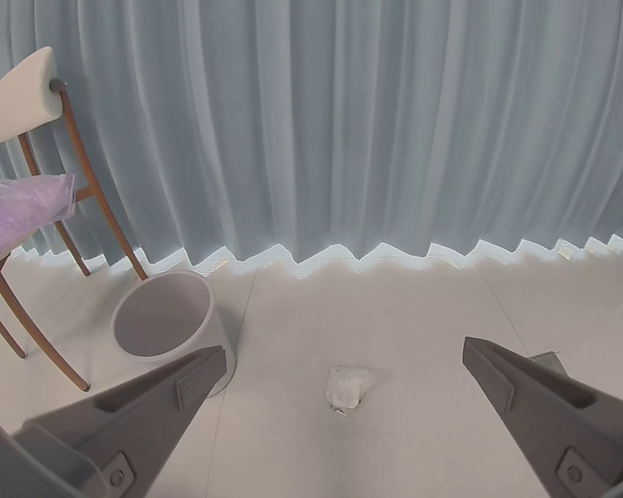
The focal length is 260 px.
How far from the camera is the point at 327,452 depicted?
0.454 metres

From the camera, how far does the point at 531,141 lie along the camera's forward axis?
0.552m

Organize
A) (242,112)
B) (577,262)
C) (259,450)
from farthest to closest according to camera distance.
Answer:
(577,262), (242,112), (259,450)

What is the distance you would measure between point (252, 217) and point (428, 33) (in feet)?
2.387

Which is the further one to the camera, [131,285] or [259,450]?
[131,285]

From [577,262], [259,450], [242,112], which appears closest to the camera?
[259,450]

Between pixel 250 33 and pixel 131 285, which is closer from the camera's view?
pixel 250 33

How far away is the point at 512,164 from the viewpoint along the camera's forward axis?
0.608 metres

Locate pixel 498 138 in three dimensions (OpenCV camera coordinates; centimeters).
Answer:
(51.6, -30.3, 56.1)

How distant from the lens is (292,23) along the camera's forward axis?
1.486 feet

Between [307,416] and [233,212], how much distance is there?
58.3cm

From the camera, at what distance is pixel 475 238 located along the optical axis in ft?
2.552

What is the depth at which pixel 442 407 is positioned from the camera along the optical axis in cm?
48.5

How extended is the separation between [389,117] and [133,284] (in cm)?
103.8

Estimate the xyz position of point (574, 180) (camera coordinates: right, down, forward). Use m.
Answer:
(0.903, -0.217, 0.594)

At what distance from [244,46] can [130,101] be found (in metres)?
0.403

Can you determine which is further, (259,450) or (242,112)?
(242,112)

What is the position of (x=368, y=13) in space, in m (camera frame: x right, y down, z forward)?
(0.114, -0.537, 0.438)

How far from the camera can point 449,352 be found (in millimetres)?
588

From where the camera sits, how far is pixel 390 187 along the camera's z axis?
0.753 metres

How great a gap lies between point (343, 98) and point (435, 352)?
2.346 feet

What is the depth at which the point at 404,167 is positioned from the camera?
0.702m

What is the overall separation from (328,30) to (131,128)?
65.1 cm
